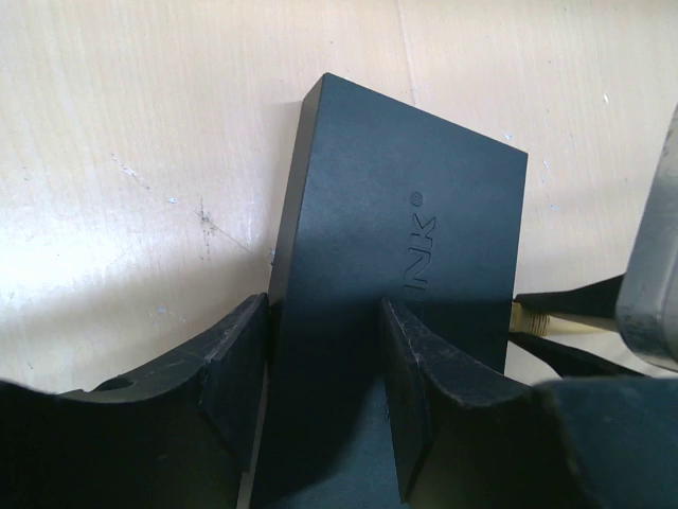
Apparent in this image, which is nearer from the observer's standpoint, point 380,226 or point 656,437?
point 656,437

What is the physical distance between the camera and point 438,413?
6.4 centimetres

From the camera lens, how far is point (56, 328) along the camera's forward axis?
0.424ft

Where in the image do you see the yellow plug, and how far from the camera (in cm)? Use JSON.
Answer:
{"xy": [530, 319], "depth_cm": 18.0}

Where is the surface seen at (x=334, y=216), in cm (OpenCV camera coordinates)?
(-0.3, -1.5, 13.9)

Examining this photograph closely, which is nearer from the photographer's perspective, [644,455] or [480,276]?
[644,455]

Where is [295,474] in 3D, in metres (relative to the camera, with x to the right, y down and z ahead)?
(-0.015, 0.068, 0.132)

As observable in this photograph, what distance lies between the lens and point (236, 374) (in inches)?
4.11

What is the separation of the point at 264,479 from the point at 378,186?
0.336 feet

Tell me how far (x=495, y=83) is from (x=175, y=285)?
0.180m

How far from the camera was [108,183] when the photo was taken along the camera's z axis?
13.7 centimetres

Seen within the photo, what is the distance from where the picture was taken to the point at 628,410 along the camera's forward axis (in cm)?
3.2

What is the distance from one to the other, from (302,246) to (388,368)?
0.154 ft

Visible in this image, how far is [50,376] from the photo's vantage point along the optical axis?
0.128 metres

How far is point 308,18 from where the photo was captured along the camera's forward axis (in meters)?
0.169

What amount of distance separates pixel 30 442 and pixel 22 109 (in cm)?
12.9

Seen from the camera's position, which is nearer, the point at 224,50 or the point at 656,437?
the point at 656,437

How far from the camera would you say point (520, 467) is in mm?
43
